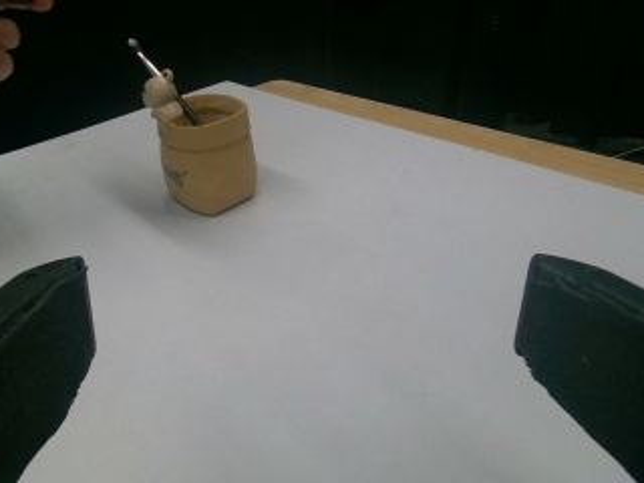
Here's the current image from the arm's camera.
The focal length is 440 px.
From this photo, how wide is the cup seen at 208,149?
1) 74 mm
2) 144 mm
1) 74 mm
